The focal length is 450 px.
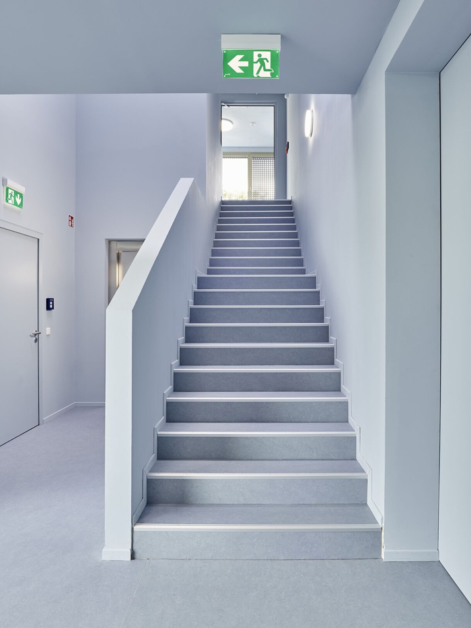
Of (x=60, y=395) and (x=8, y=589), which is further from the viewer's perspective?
(x=60, y=395)

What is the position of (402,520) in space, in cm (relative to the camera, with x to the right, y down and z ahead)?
(85, 104, 231)

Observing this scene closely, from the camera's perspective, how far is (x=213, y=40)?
2.30 meters

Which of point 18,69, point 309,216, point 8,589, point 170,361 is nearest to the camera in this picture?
point 8,589

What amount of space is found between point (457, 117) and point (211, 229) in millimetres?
4087

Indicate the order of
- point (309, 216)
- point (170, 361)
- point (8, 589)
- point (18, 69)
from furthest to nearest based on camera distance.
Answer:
point (309, 216), point (170, 361), point (18, 69), point (8, 589)

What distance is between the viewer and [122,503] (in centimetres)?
236

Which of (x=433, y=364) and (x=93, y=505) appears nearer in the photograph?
(x=433, y=364)

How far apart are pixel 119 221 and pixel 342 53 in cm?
394

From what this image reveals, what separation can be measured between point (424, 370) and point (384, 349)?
224 millimetres

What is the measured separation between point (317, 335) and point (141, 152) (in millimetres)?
3462

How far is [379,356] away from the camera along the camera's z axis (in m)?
2.38

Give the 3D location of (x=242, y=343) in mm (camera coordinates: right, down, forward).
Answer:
(64, 251, 3903)

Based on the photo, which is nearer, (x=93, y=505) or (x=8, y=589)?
(x=8, y=589)

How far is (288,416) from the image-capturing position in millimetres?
3187

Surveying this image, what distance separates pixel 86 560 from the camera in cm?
239

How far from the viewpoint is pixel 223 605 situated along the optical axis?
2.03 m

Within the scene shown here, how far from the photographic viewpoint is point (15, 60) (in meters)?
2.50

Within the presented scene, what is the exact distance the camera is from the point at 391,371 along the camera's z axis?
2.27 metres

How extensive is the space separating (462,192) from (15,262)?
13.2 ft

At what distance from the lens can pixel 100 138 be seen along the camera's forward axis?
5.69 meters

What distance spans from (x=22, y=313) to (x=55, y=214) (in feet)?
4.19

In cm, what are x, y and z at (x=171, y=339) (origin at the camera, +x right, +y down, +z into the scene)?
(-48, 19, 344)
